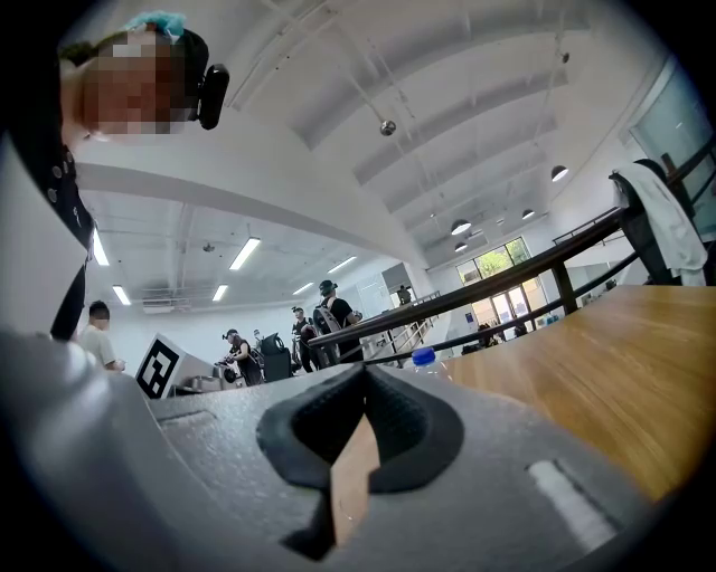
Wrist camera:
how far away is point (324, 173) from the camera in this shot
Report lengths in metres.
approx. 2.30 meters
Please tell me the depth of point (460, 151) as seen from the camera. Report lengths in metres.
approx. 3.09 meters
In this picture, how far from the camera is point (219, 256)? Report lengths in metres.
approx. 3.65 meters
Identify the one closer to the camera: point (293, 253) or point (435, 278).
point (293, 253)
how far point (431, 250) from point (460, 151)
Report lengths in metres.
approx. 4.09 meters
Range to point (493, 217)? Report lengths in metres.
approx. 5.28 meters
From where this photo was taken, how far away is point (431, 250)? Report lengths in metres.
approx. 6.71 meters
